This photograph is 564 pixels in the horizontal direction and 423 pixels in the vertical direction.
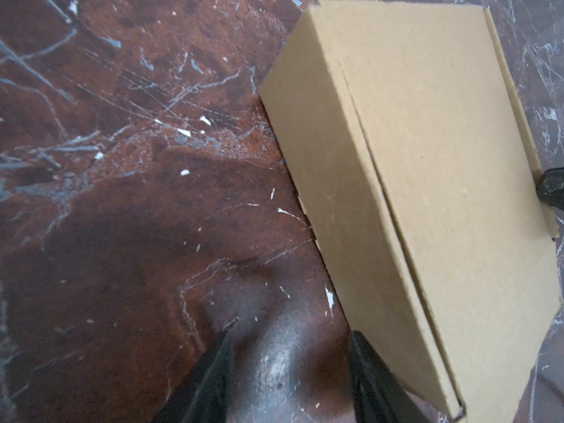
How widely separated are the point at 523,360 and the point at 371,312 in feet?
0.290

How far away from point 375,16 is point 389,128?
44 mm

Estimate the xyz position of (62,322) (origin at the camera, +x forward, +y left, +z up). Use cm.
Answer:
(8.5, 7.5, -3.6)

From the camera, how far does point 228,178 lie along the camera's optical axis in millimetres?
115

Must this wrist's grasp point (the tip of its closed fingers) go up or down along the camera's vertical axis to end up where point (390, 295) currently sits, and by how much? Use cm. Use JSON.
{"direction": "up", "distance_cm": 1.8}

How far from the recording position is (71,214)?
0.293ft

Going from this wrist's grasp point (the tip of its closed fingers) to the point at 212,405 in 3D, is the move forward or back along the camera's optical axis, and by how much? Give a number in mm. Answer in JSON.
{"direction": "back", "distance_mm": 18}

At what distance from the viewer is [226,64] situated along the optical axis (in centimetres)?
12.1

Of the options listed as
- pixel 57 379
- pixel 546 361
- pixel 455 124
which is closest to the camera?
pixel 57 379

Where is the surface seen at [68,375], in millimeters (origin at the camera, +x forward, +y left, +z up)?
(84, 73, -52)

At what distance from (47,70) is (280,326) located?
13.6 centimetres

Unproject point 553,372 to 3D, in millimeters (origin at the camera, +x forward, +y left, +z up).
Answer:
(242, -288, -159)

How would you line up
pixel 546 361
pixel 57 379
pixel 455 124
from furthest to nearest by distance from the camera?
pixel 546 361 → pixel 455 124 → pixel 57 379

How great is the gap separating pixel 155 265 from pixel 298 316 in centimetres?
7.2

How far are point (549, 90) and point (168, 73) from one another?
51.4 centimetres

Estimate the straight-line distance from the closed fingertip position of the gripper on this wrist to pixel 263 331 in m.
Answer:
0.023

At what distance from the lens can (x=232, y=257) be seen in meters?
0.112

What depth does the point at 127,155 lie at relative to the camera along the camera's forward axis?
99 millimetres

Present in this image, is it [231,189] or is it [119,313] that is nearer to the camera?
[119,313]

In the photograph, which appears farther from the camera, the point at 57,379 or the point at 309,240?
the point at 309,240

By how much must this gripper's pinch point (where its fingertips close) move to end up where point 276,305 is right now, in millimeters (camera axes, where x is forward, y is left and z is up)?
(23, 6, 6)

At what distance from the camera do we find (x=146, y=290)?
96 millimetres

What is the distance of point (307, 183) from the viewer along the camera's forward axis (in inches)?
4.62

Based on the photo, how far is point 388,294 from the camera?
9.6 cm

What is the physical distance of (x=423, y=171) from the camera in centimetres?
9.7

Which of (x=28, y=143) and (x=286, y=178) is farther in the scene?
(x=286, y=178)

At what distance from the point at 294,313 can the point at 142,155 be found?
0.098 metres
